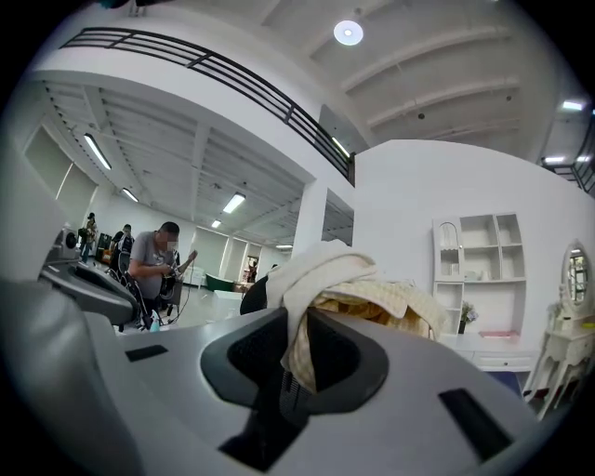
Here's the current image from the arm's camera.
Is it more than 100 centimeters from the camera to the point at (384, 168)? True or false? true
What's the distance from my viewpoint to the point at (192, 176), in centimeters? about 199.1 centimeters
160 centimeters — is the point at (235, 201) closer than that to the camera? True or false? false
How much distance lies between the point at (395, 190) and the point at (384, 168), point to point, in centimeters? about 51.2 centimeters
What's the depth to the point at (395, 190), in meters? about 1.779 meters
